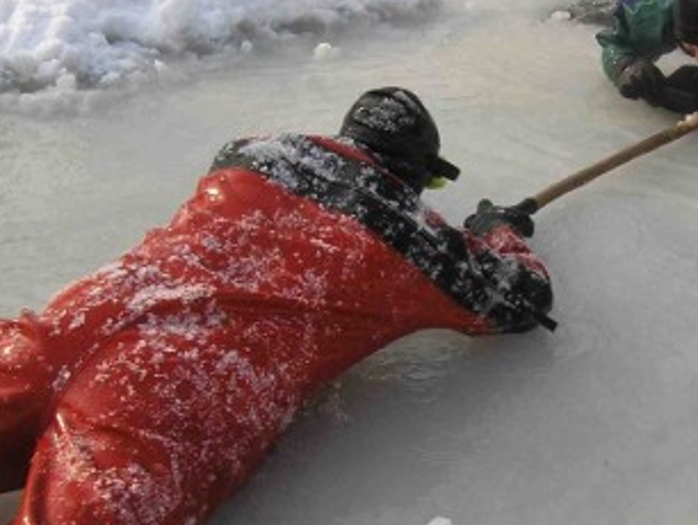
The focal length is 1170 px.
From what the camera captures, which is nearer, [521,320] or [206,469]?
[206,469]

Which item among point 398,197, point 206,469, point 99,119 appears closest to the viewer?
point 206,469

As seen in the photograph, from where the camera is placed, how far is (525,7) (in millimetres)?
4467

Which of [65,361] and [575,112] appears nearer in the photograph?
[65,361]

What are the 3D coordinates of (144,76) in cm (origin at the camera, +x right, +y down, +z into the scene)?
(-65, -59, 381)

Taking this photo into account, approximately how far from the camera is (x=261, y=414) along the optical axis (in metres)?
2.09

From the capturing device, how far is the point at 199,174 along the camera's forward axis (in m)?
3.27

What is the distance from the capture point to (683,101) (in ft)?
11.6

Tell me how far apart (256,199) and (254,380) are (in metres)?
0.39

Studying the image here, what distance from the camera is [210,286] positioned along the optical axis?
2.15 m

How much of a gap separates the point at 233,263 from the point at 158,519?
0.53 metres

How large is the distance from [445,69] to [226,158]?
5.41 feet

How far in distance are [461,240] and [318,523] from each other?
0.64 metres

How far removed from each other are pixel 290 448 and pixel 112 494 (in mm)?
529

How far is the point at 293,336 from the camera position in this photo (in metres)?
2.18

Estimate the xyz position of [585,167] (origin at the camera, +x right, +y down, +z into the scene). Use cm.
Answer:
(66, -27, 323)

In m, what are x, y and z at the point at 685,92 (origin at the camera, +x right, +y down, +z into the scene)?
(1.05, -0.53, 3.57)

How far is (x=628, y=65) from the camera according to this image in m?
3.62

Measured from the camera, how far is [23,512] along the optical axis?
6.03 ft

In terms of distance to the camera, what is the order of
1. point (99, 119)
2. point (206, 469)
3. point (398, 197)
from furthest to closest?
point (99, 119), point (398, 197), point (206, 469)

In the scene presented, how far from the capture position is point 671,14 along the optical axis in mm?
3382

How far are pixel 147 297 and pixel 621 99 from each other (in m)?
2.14

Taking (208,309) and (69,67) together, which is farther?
(69,67)
